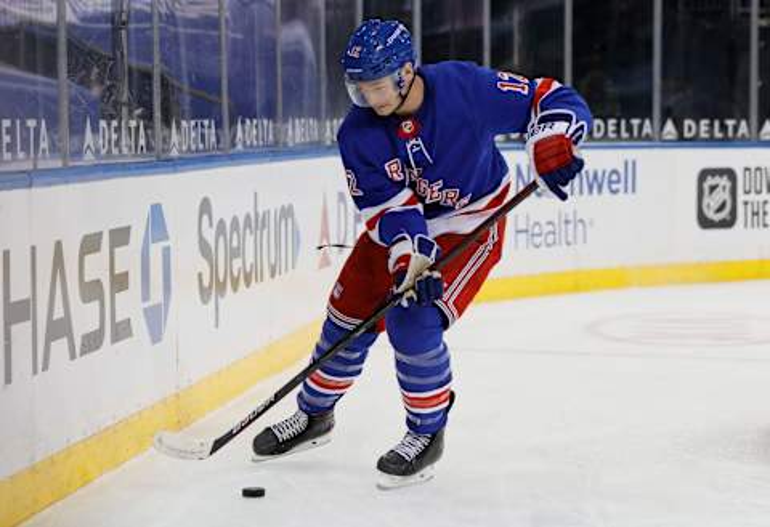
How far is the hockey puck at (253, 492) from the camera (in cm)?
736.7
